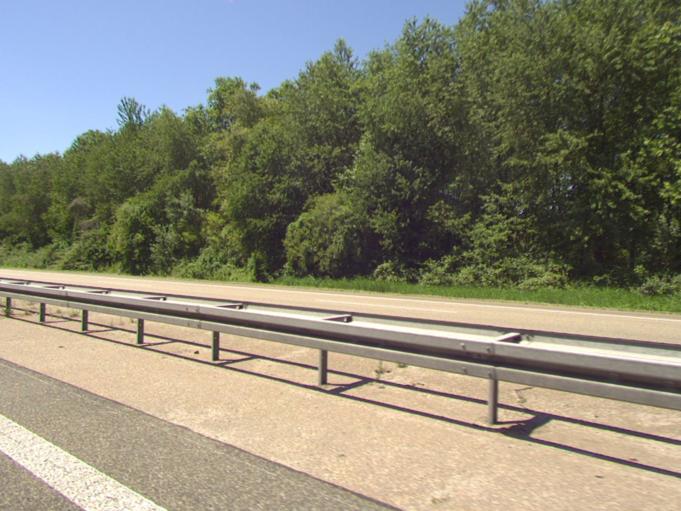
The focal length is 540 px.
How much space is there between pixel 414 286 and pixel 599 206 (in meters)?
9.90

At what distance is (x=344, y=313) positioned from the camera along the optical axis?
15.1 metres

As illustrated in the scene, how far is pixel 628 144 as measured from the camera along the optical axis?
25.0 meters

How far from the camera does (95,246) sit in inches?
2305

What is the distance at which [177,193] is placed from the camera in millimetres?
51979

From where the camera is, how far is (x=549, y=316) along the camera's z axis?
628 inches

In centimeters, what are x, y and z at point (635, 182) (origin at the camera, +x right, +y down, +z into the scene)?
(1323, -320, 2418)

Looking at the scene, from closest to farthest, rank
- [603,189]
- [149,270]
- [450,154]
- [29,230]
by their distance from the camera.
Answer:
1. [603,189]
2. [450,154]
3. [149,270]
4. [29,230]

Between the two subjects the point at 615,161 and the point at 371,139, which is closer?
the point at 615,161

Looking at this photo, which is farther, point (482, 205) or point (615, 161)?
point (482, 205)

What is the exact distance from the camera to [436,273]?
3050 centimetres

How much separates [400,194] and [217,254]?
70.5 feet

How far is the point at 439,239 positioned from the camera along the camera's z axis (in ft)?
105

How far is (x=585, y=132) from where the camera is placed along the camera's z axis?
25308 mm

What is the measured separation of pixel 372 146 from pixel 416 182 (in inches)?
176

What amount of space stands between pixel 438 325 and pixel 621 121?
67.9 ft

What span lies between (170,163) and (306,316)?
43.0 metres

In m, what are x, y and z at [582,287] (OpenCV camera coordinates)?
(11.43, 1.43, 25.57)

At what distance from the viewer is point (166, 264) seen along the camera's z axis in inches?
1952

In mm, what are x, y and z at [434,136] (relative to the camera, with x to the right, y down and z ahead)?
(5473, -6759, 31279)

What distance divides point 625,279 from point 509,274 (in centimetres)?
529

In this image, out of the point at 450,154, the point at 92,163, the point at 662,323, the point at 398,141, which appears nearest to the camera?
the point at 662,323

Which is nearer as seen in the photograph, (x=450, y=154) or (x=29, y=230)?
(x=450, y=154)
